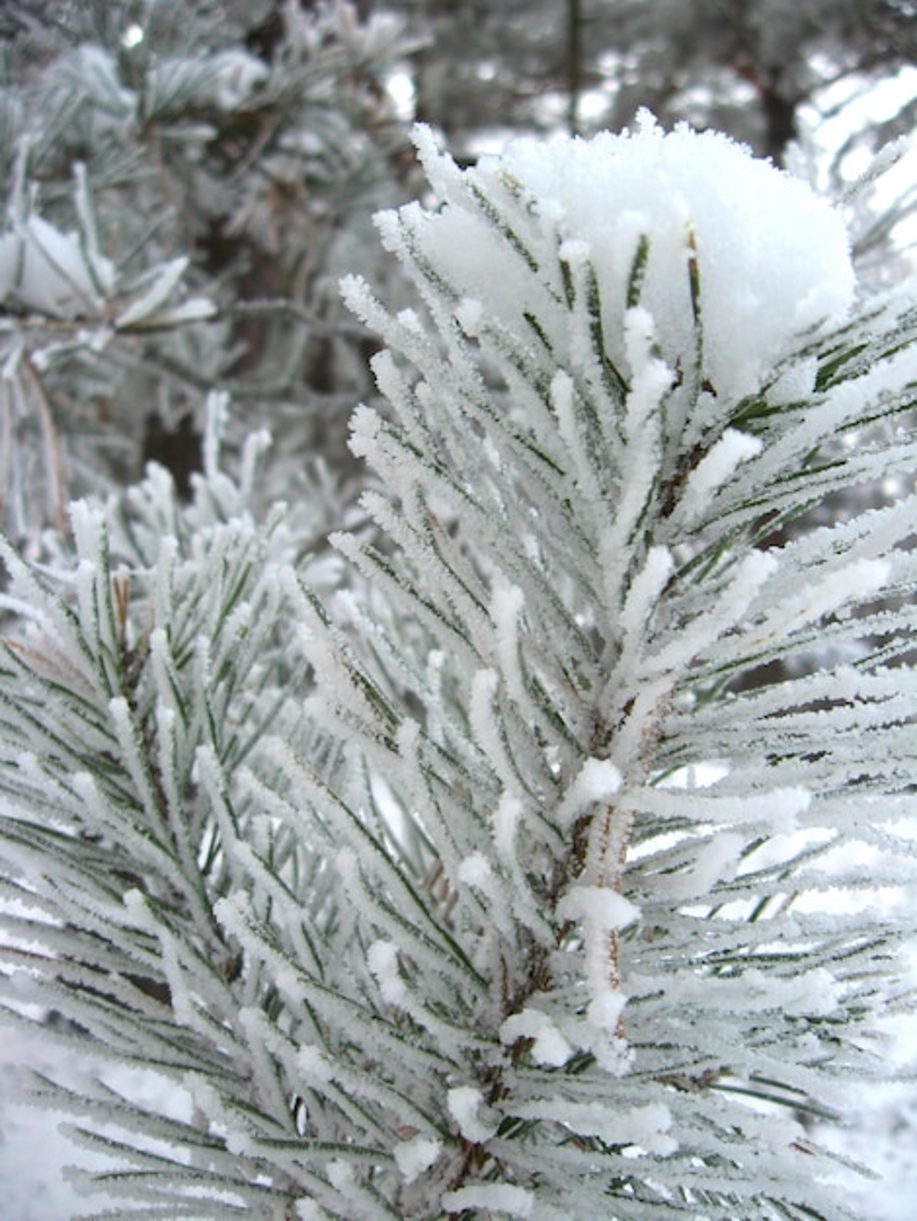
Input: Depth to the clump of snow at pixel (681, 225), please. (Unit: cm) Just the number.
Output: 21.3
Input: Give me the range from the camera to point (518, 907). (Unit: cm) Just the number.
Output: 24.5
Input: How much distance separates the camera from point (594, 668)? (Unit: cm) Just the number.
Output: 25.3
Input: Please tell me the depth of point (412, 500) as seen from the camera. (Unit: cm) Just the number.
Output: 24.9
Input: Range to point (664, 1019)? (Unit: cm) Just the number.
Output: 26.7
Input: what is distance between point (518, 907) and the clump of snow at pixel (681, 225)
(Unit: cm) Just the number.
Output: 10.6
